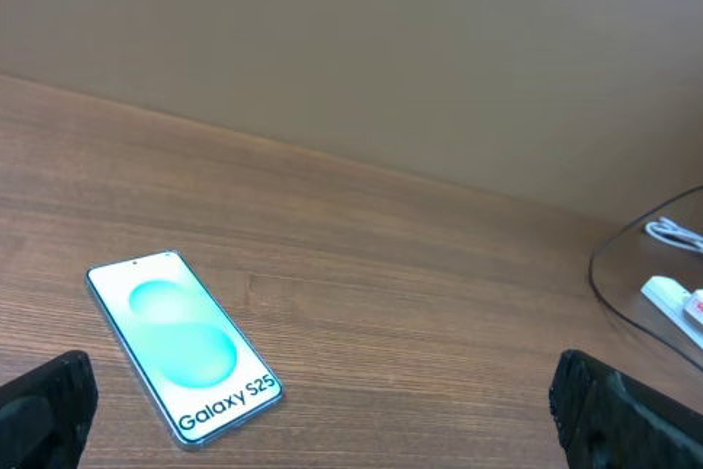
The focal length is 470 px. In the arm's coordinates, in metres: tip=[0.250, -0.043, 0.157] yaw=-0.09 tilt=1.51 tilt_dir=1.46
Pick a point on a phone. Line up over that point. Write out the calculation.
Phone: at (212, 382)
Spot straight below the gripper: below the picture
Error right in the picture ~ -0.013 m
Error up in the picture ~ 0.124 m
Picture right, in the arm's axes = (cos(yaw), sin(yaw)) = (cos(-0.09), sin(-0.09)) = (0.996, -0.090)
Picture up, in the arm's axes = (-sin(yaw), cos(yaw)) = (0.090, 0.996)
Move = error right * picture right + error up * picture up = -0.013 * (0.996, -0.090) + 0.124 * (0.090, 0.996) = (-0.002, 0.125) m
Goal = tip + move = (0.250, -0.043) + (-0.002, 0.125) = (0.248, 0.082) m
Distance to move = sqrt((-0.002)**2 + 0.125**2) = 0.125 m
Lined up already (within 0.02 m)? 0.125 >= 0.02, so no
